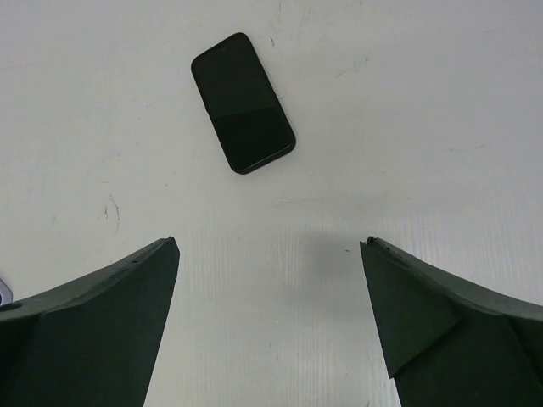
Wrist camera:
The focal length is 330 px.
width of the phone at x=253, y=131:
3 inches
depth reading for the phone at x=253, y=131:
14 inches
